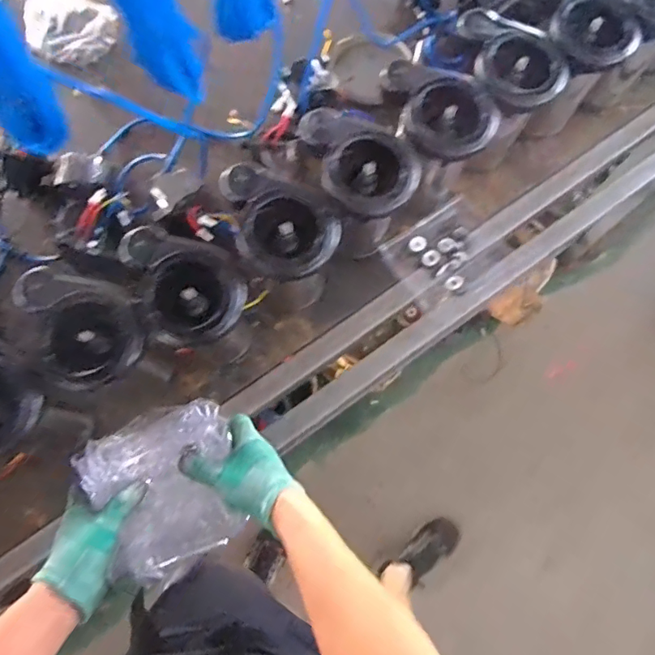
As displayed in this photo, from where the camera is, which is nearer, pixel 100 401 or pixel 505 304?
pixel 100 401

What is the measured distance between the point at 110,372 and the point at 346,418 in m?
0.947

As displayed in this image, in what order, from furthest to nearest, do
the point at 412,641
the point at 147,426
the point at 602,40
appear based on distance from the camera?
the point at 602,40, the point at 147,426, the point at 412,641

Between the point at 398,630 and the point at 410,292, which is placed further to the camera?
the point at 410,292

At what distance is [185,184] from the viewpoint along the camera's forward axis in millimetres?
758

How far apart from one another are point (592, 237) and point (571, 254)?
0.080 metres

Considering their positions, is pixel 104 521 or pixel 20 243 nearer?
pixel 104 521

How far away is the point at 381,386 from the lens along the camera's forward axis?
142.0 centimetres

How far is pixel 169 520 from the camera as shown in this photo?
55.7 cm

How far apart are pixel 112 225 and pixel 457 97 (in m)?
0.533

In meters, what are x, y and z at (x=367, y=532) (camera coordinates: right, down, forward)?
(0.114, 0.584, 1.337)

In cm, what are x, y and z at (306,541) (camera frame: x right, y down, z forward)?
(-2.1, 21.5, 47.1)

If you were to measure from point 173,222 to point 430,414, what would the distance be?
997mm

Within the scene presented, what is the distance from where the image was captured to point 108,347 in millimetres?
527

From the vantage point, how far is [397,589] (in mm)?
1164

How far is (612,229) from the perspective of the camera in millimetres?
1416

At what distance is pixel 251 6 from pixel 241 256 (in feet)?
0.853

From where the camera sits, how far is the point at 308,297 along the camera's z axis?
709 millimetres

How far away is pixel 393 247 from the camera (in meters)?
0.732

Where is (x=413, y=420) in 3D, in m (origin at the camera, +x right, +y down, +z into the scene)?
(0.258, 0.280, 1.419)

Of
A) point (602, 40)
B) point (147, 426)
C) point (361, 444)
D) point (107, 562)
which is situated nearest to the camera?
point (107, 562)

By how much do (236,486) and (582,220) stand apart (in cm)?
66.2

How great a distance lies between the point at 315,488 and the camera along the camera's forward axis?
135.4cm
